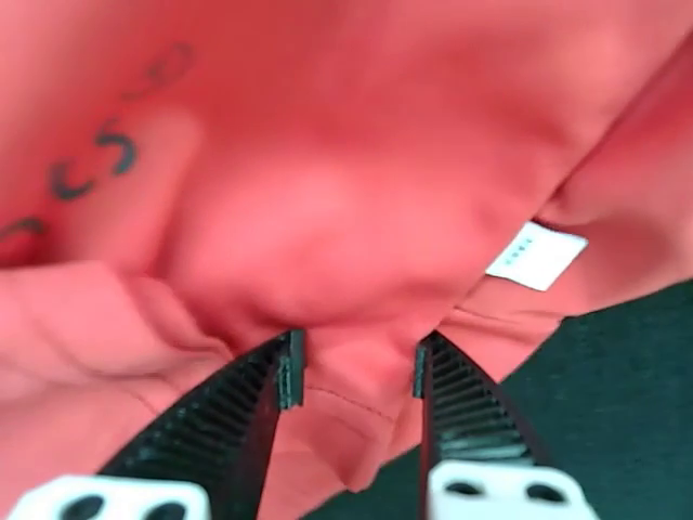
> Please identify which of pixel (630, 424) and pixel (80, 484) is nearest the camera.
[A] pixel (630, 424)
[B] pixel (80, 484)
[B] pixel (80, 484)
> What distance is pixel (493, 429) from the camera at?
[A] 9 cm
[B] 23 cm
[C] 14 cm
[A] 9 cm
> Tell me how far into the scene pixel (205, 405) sits, measured from the camera.
[A] 3 cm
[B] 4 cm
[C] 6 cm
[D] 9 cm
[D] 9 cm
> the depth at pixel (216, 452)?
[A] 19 cm
[B] 9 cm
[B] 9 cm
